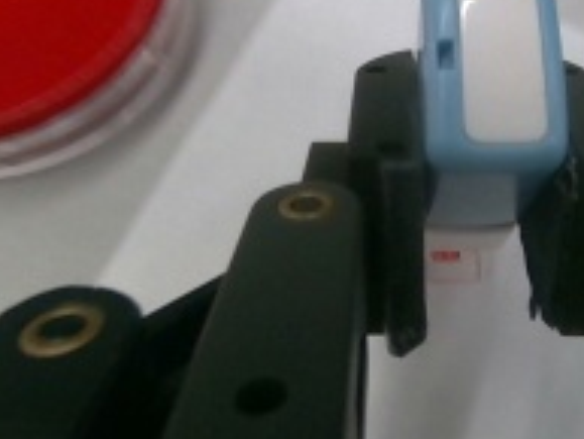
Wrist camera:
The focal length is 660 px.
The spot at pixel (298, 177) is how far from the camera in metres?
0.136 m
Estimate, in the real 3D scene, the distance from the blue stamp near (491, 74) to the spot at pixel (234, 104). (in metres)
0.070 m
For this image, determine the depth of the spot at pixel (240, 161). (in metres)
0.139 m
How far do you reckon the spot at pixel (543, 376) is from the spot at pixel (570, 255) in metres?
0.044 m
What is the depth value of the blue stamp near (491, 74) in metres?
0.085 m
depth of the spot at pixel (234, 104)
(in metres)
0.143 m
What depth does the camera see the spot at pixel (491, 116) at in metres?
0.084 m
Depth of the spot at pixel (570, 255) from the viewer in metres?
0.082 m
